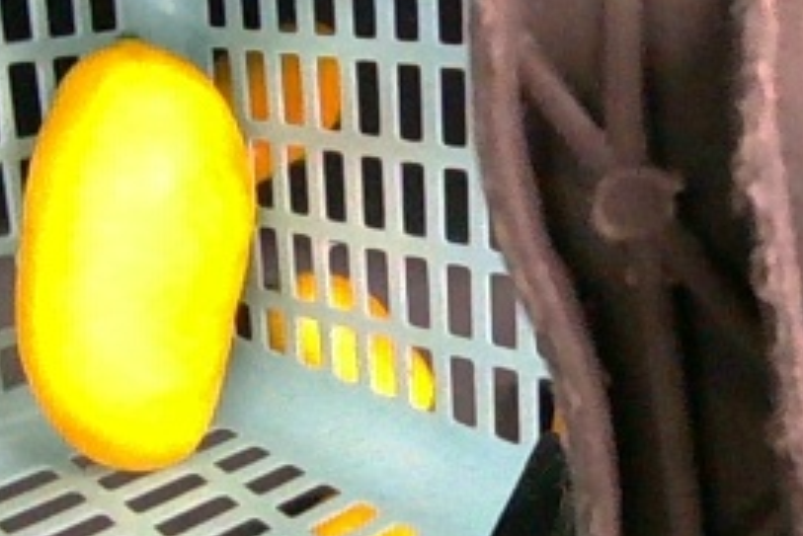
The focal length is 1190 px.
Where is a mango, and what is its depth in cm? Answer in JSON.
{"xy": [134, 250], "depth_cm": 30.0}
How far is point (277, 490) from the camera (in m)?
0.315
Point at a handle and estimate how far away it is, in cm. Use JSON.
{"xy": [632, 176], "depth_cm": 6.9}
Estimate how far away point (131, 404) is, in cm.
30.4
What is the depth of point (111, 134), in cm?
29.7
